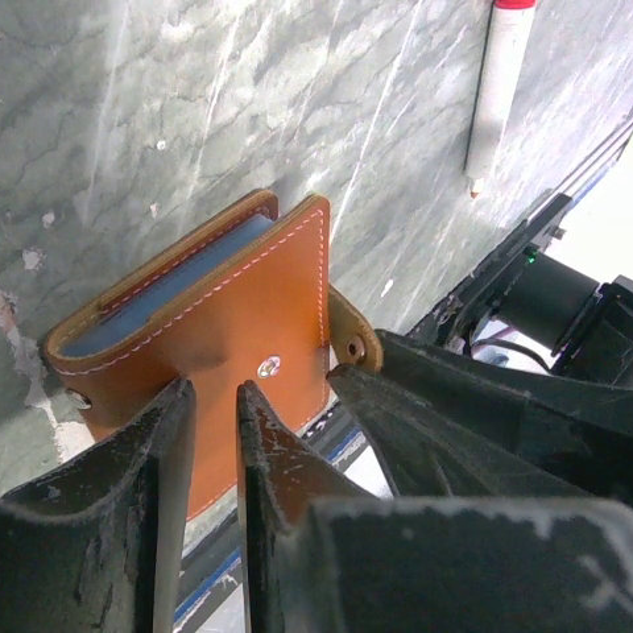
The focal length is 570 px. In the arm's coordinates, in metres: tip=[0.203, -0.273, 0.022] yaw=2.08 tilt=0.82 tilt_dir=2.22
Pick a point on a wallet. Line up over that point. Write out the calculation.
Wallet: pixel (227, 315)
Going straight down, the gripper lands at: (201, 377)
Offset right in the image ≈ 0.009 m
Offset up in the image ≈ 0.018 m
Image right, in the arm's axes = (cos(yaw), sin(yaw)) = (cos(2.08), sin(2.08)) = (-0.487, 0.873)
Image up, in the arm's axes = (-sin(yaw), cos(yaw)) = (-0.873, -0.487)
Move = offset right * image right + offset up * image up = 0.009 * (-0.487, 0.873) + 0.018 * (-0.873, -0.487) = (-0.020, -0.001) m
New position = tip + move = (0.203, -0.273) + (-0.020, -0.001) = (0.183, -0.274) m
Distance to move = sqrt((-0.020)^2 + (-0.001)^2) = 0.02002 m
Lined up before moving (within 0.02 m)? 0.02002 >= 0.02, so no
